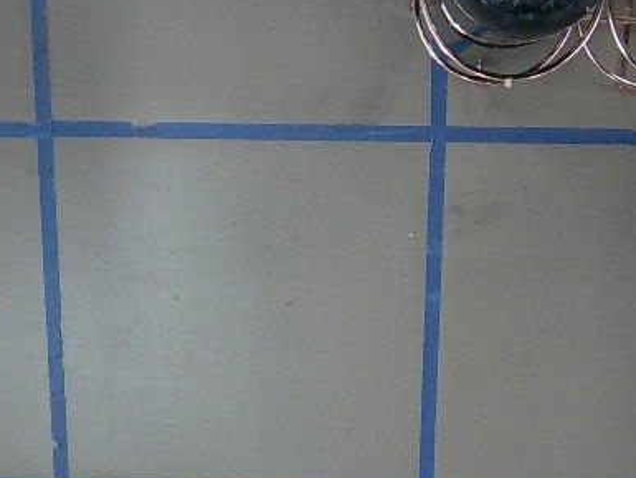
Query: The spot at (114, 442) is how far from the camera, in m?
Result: 0.525
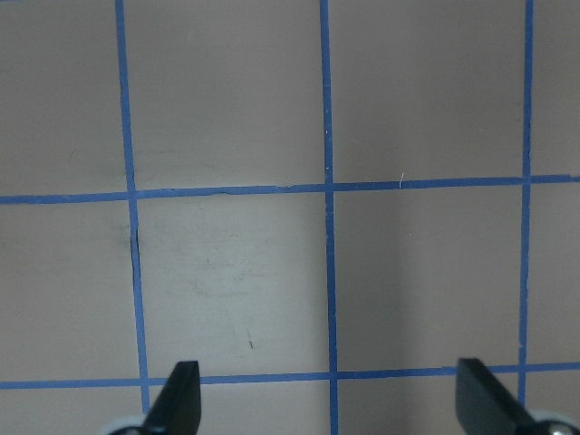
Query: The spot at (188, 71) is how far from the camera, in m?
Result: 0.498
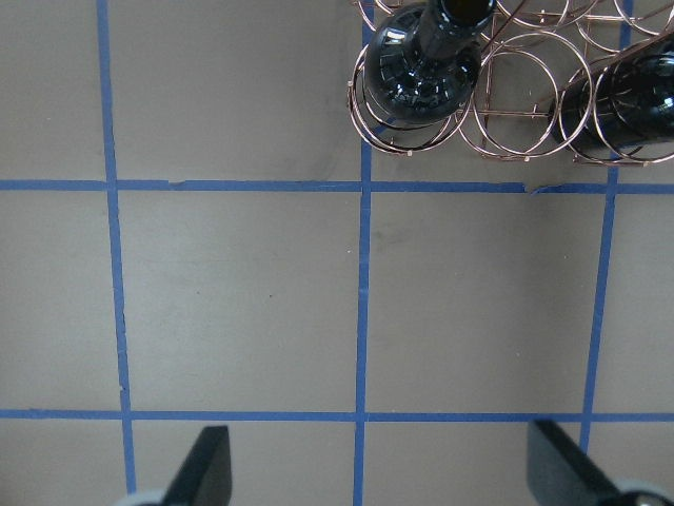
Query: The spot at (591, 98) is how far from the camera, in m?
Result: 0.346
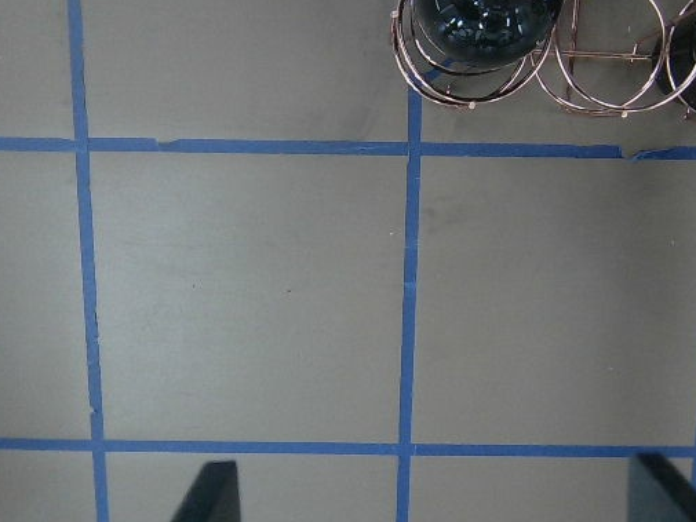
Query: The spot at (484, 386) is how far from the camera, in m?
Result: 0.500
